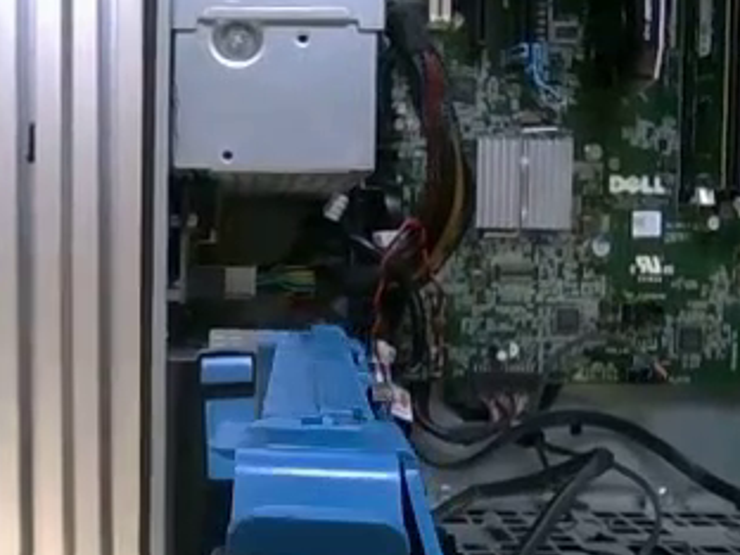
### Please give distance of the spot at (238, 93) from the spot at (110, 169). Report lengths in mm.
179 mm

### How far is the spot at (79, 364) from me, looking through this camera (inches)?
17.3 in

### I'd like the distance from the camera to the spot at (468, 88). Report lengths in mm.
443 mm

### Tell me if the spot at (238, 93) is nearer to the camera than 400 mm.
yes

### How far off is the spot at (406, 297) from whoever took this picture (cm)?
39.3 cm

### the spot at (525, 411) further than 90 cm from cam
no

